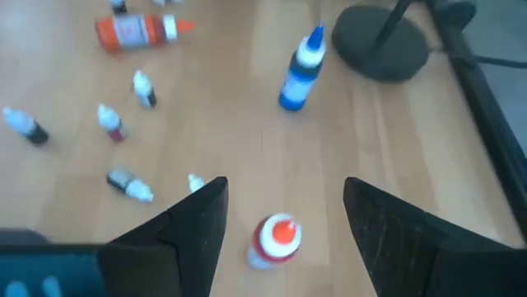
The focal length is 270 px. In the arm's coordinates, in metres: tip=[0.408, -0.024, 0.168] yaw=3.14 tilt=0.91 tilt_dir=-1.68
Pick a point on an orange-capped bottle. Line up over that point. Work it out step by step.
Orange-capped bottle: pixel (276, 240)
Spot straight below the gripper: (250, 259)
Error right in the picture ≈ 0.008 m
Error up in the picture ≈ -0.002 m
Picture right, in the arm's axes = (cos(yaw), sin(yaw)) = (cos(3.14), sin(3.14)) = (-1.000, 0.002)
Picture up, in the arm's axes = (-sin(yaw), cos(yaw)) = (-0.002, -1.000)
Move = error right · picture right + error up · picture up = 0.008 · (-1.000, 0.002) + (-0.002) · (-0.002, -1.000) = (-0.008, 0.002) m
Target = tip + move = (0.408, -0.024) + (-0.008, 0.002) = (0.400, -0.022) m
Length of the move = √((-0.008)² + 0.002²) = 0.008 m
Lined up already (within 0.02 m)? 0.008 < 0.02, so yes
